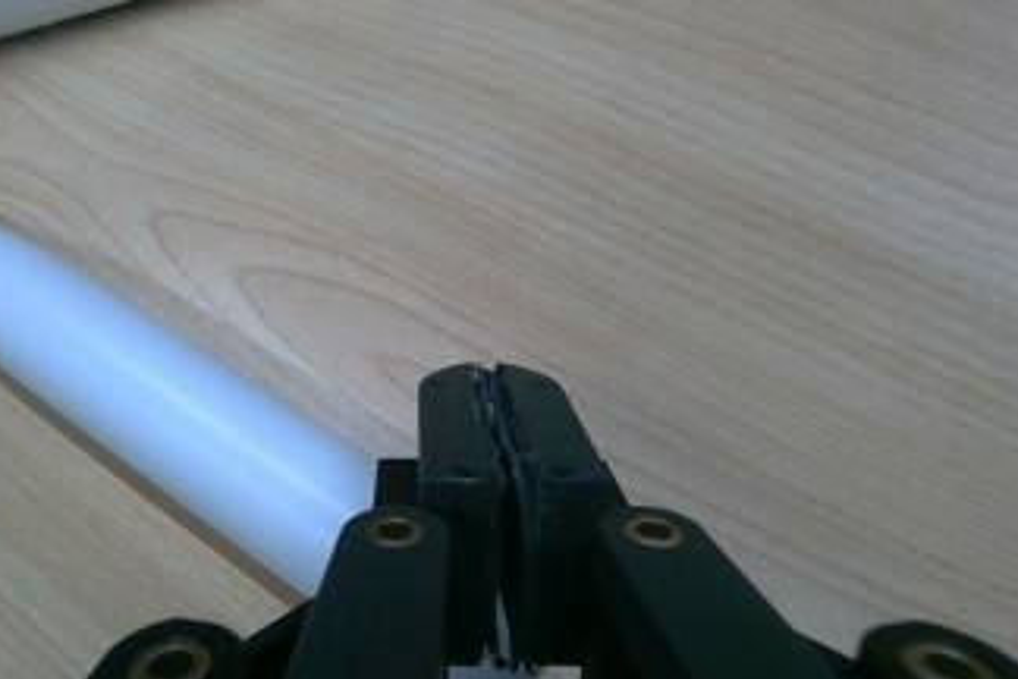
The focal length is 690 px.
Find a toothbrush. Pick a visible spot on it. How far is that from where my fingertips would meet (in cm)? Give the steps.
Where the fingertips would meet: pixel (480, 416), depth ≈ 11.2 cm
Toothbrush: pixel (218, 441), depth ≈ 12.2 cm
Ahead = object depth - fingertip depth = 12.2 - 11.2 = 1.0 cm
Right of the fingertips ≈ -4.6 cm
Down from the fingertips ≈ 0.5 cm
Total distance = √(ahead² + right² + down²) = √(1.0² + (-4.6)² + 0.5²) = 4.7 cm
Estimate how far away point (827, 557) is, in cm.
12.3
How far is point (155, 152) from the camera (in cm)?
17.0
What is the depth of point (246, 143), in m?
0.170
